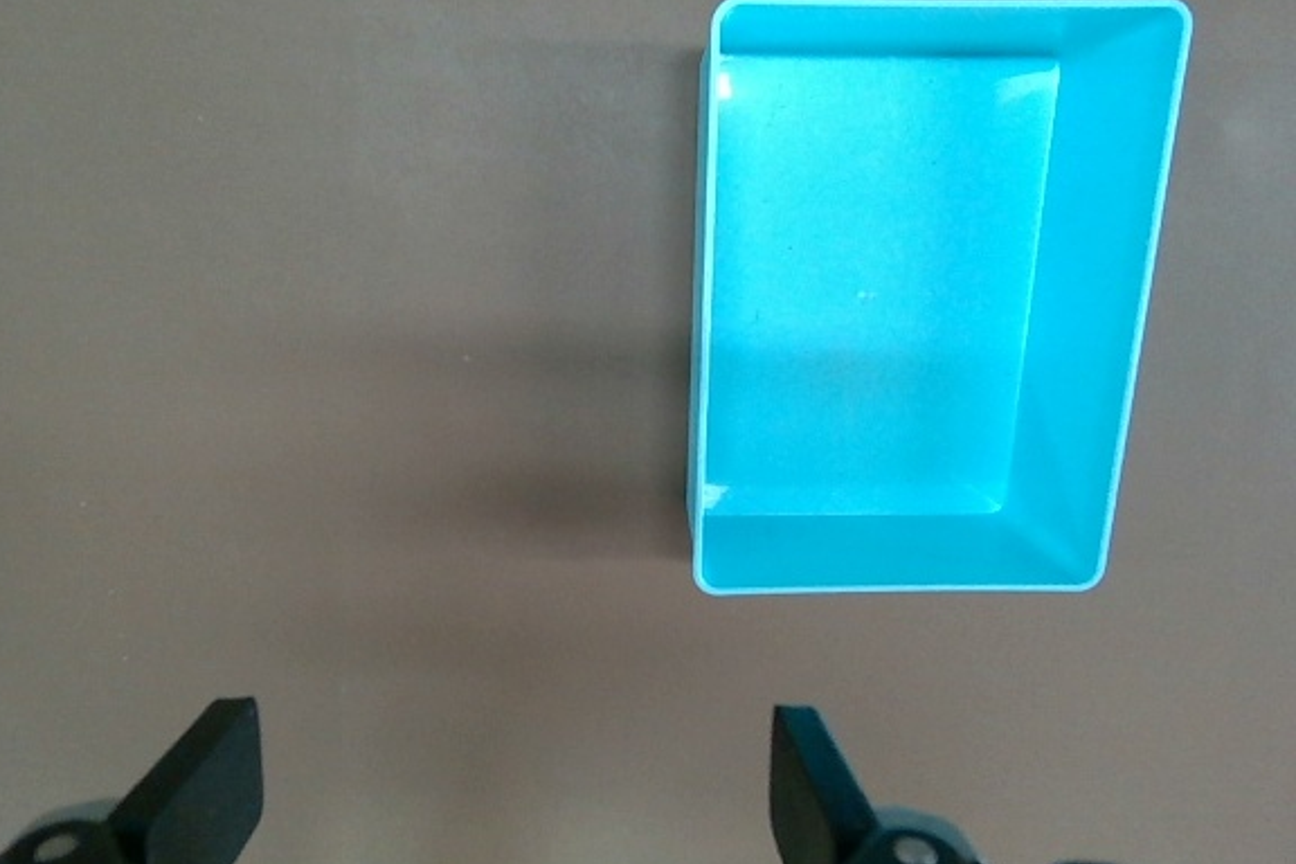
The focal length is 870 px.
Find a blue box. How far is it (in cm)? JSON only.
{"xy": [932, 172], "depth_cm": 54.7}
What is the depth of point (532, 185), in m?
0.547
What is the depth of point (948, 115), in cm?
53.9
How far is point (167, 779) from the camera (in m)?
0.122
